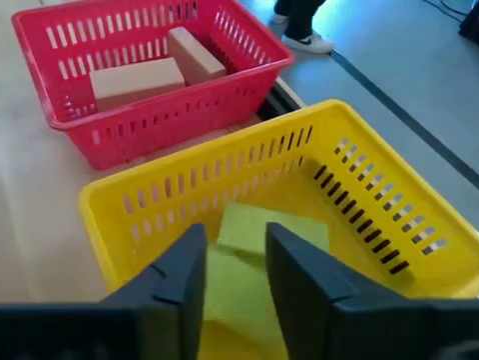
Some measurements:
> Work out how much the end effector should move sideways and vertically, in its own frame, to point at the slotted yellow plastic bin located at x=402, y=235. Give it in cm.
Right: 9.3 centimetres; down: 3.1 centimetres
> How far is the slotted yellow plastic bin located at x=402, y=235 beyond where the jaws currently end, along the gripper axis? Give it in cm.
Around 5.4 centimetres
